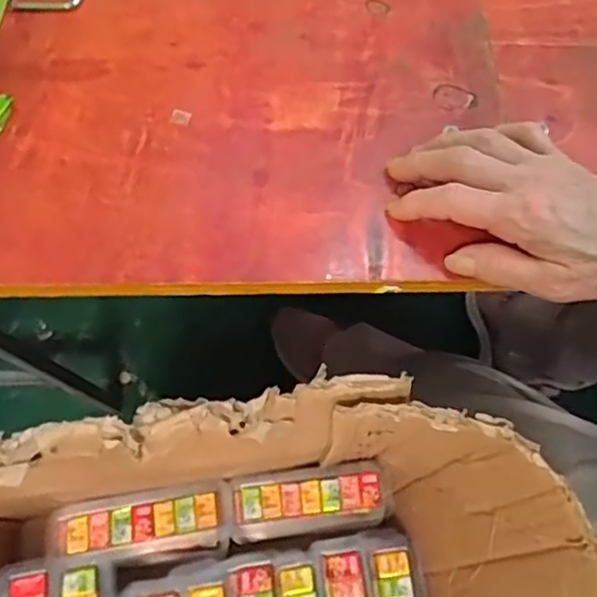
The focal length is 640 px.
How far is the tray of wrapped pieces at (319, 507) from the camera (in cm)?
55.9
